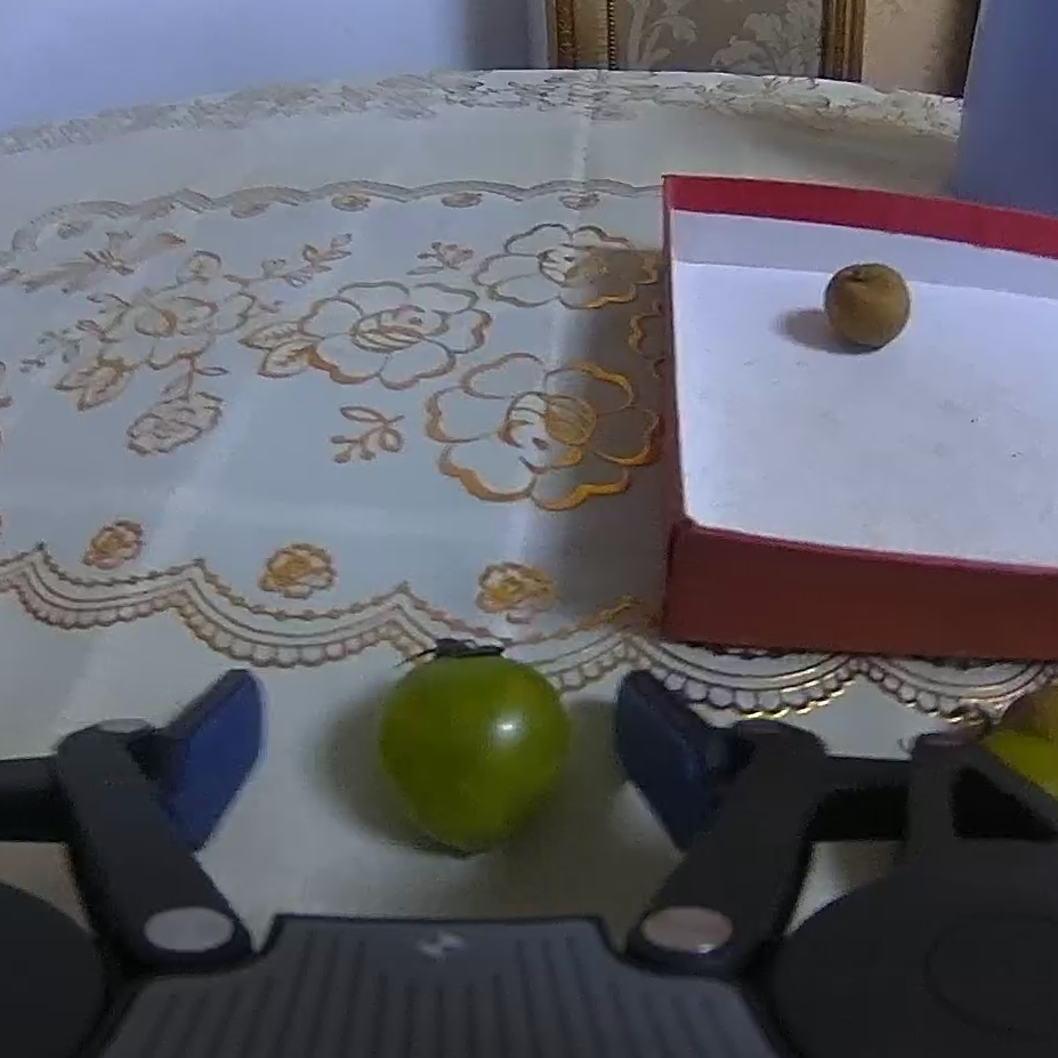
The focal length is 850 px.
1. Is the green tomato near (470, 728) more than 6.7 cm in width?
Nope.
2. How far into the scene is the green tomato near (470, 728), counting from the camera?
135 mm.
